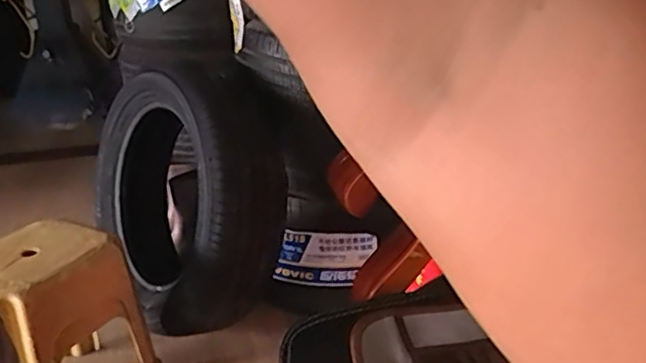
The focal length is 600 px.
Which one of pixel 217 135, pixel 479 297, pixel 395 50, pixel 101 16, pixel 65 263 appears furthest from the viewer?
pixel 101 16

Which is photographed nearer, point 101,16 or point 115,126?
point 115,126

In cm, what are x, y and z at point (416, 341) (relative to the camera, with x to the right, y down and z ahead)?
(10.0, 17.2, 64.3)

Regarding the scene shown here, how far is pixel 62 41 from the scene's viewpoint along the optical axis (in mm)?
2671

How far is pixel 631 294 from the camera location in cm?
13.1

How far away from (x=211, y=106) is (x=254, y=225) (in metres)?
0.251

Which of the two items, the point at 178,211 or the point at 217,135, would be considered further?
the point at 178,211

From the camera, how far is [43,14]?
2.609 metres

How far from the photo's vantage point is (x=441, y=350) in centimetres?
62.0

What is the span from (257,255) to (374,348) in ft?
2.113

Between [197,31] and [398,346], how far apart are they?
1151 millimetres

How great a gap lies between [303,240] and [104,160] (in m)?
0.525

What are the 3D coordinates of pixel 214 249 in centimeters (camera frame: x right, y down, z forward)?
(-20.6, 12.8, 113.1)

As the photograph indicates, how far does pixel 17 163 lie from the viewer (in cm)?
231.8

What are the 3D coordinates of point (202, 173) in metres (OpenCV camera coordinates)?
(-0.225, -0.015, 1.115)

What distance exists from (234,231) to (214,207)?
3.67 inches

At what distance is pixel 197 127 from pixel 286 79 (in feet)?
0.700

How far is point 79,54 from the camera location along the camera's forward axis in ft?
8.842

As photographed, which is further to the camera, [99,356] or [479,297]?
[99,356]

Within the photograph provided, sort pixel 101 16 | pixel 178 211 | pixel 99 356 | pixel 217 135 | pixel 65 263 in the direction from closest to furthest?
pixel 65 263 → pixel 217 135 → pixel 99 356 → pixel 178 211 → pixel 101 16

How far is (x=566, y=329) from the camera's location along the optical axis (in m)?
0.141

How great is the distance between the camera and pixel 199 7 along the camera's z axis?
151.1 centimetres

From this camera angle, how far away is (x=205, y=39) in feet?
5.044
